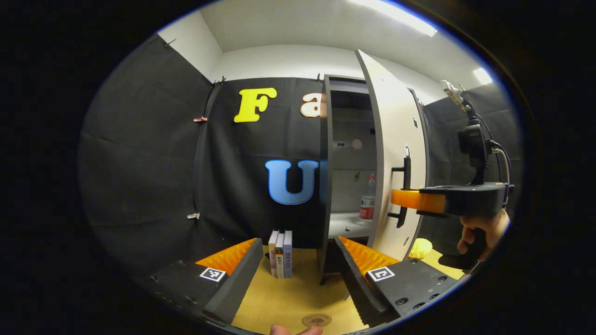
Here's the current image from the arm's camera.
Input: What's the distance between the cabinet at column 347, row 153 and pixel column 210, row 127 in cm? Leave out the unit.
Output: 89.9
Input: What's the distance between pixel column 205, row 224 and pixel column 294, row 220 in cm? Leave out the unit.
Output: 63.7
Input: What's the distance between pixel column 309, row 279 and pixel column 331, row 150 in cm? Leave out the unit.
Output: 66.6
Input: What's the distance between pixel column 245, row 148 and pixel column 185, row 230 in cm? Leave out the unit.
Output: 72.5
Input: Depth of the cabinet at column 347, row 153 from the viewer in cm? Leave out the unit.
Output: 72.1
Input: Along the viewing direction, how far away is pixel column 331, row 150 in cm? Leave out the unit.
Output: 43.1
